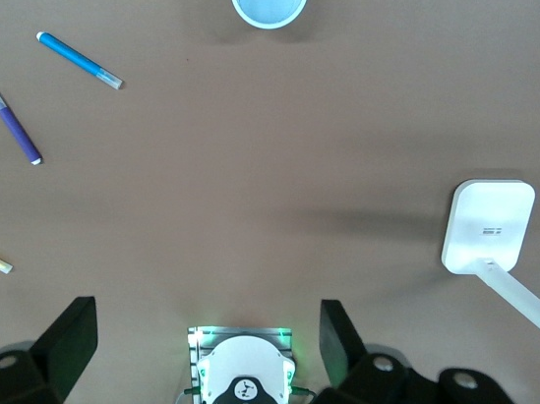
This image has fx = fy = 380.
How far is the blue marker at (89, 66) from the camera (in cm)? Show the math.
Physical span ≈ 13.4 cm
Edges: (37, 33), (120, 86)
Span in pixels = √((120 − 37)² + (86 − 33)²) = 98 px
Depth = focal length × physical span ÷ span in pixels = 380 × 13.4 ÷ 98 = 52.0 cm
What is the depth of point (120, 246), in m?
0.660
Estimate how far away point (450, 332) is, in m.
0.709
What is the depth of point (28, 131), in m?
0.594
